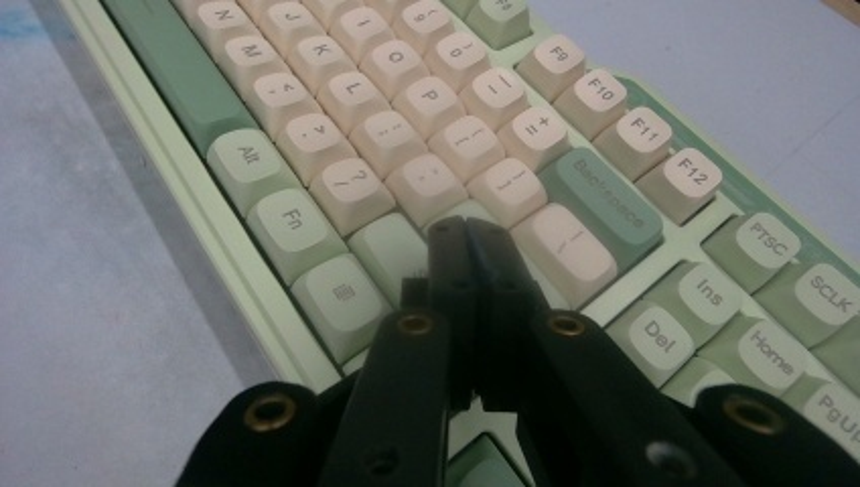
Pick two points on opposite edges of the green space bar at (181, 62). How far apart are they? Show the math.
True span ~ 1.7 cm
Opposite edges: (152, 81), (202, 49)
Apparent span = sqrt((202 - 152)**2 + (81 - 49)**2) = 59 px
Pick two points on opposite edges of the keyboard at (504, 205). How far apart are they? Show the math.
True span ~ 19.9 cm
Opposite edges: (154, 161), (828, 247)
Apparent span = sqrt((828 - 154)**2 + (247 - 161)**2) = 679 px
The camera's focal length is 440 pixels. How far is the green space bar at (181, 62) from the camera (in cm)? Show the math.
Distance from the camera = focal length * true span / apparent span = 440 * 1.7 / 59 = 12.7 cm
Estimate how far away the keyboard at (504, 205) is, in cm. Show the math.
Distance from the camera = focal length * true span / apparent span = 440 * 19.9 / 679 = 12.9 cm
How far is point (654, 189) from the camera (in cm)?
13.0
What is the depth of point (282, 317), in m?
0.10
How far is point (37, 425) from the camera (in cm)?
10.4
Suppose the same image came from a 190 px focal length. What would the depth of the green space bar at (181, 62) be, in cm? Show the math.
Distance from the camera = focal length * true span / apparent span = 190 * 1.7 / 59 = 5.5 cm
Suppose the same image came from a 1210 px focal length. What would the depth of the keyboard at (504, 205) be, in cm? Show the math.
Distance from the camera = focal length * true span / apparent span = 1210 * 19.9 / 679 = 35.5 cm
